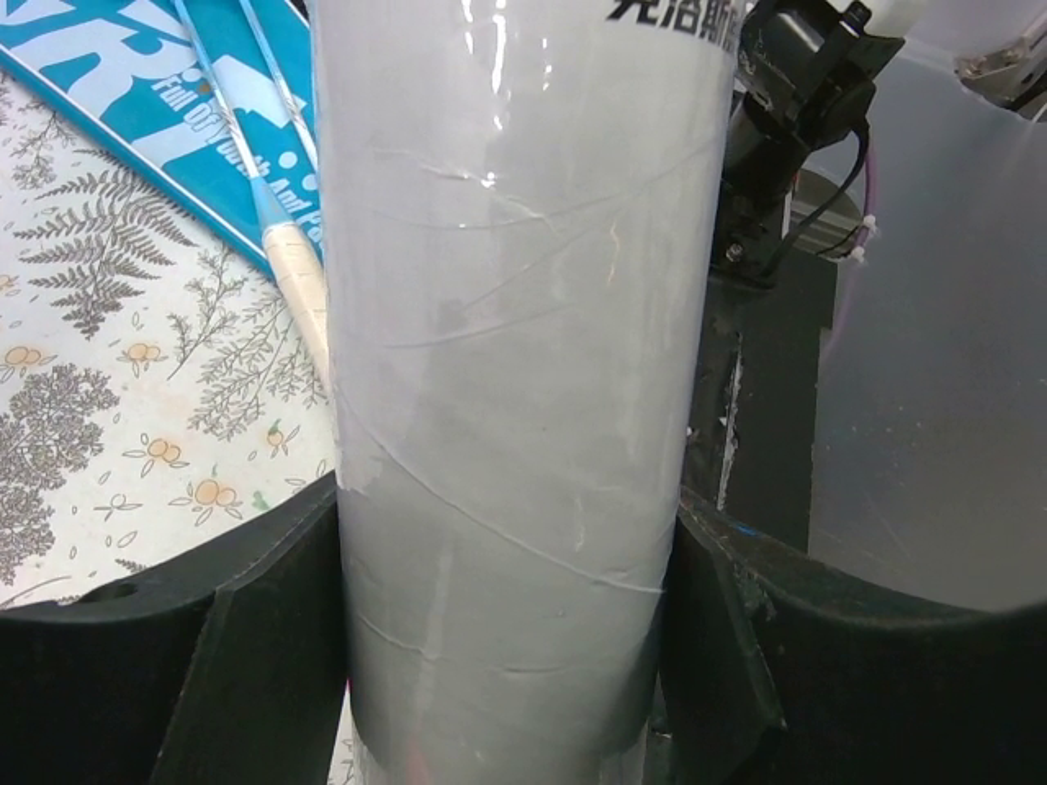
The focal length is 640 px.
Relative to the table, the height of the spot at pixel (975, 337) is 0 mm.
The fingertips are 193 mm off the table.
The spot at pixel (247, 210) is 15 mm above the table.
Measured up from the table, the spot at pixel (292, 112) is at 26 mm.
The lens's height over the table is 333 mm.
